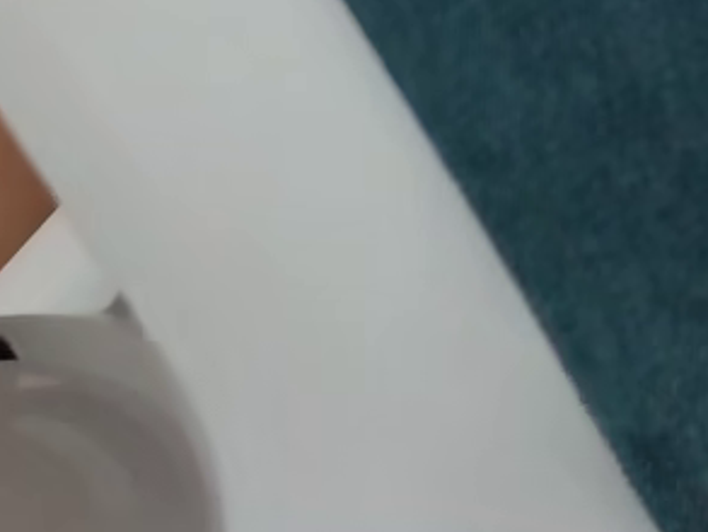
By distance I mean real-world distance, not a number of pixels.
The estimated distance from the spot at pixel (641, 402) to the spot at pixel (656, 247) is 0.9 in.
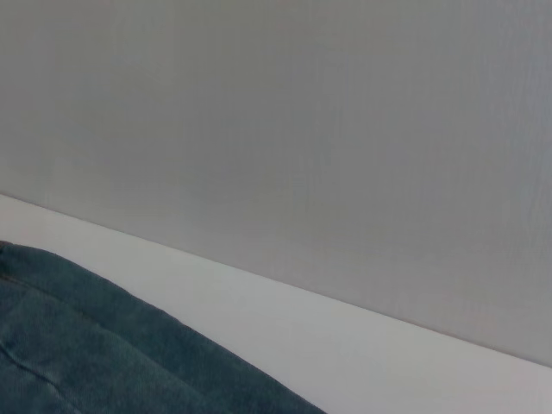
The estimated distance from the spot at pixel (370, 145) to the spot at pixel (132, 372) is 8.6 in.
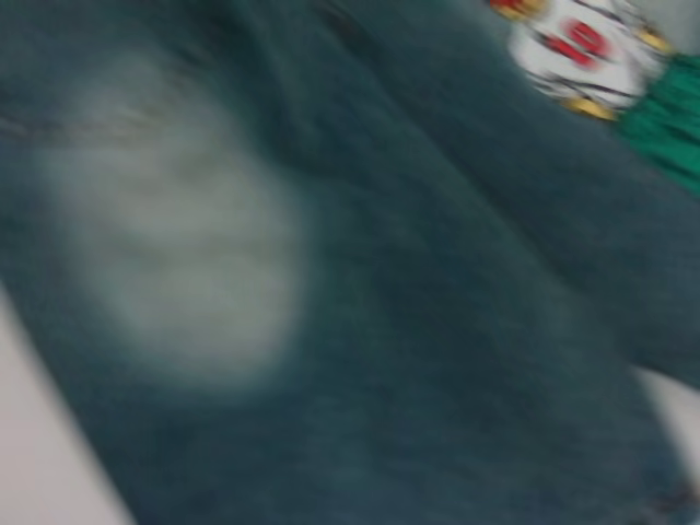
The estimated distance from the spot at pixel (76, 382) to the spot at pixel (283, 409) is 3.5 in.
